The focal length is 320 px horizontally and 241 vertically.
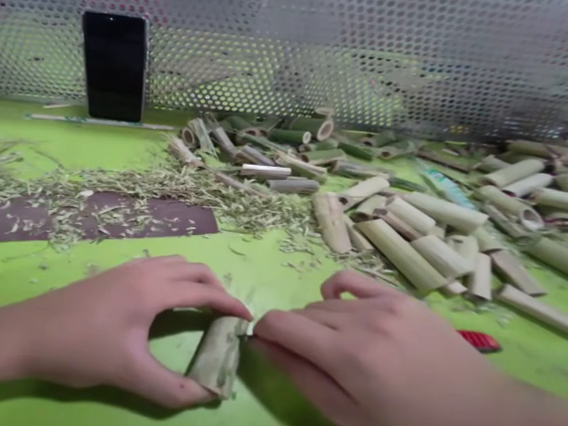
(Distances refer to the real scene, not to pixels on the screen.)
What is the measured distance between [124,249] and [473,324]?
292mm

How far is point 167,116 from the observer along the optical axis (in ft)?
1.399

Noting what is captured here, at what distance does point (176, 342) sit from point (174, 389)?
0.164 feet

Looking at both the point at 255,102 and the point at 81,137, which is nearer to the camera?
the point at 81,137

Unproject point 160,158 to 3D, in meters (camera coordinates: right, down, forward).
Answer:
(-0.147, -0.087, 0.359)

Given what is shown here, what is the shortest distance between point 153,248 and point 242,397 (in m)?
0.148

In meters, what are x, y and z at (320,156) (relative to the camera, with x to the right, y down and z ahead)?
(0.041, -0.095, 0.427)

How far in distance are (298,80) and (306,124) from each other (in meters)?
0.080

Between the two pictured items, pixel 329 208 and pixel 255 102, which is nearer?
pixel 329 208

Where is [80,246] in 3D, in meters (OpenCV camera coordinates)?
(-0.170, 0.040, 0.238)

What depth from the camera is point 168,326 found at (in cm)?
22.1

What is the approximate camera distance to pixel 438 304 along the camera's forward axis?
1.047 feet

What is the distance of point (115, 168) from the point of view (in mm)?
324

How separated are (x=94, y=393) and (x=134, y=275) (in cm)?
8.9

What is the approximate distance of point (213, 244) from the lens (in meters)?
0.289

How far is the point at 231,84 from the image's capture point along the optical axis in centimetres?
42.9

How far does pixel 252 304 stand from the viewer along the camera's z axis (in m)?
0.258

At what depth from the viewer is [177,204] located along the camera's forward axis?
0.309m

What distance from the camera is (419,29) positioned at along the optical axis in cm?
39.7

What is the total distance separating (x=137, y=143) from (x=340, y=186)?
0.264 metres
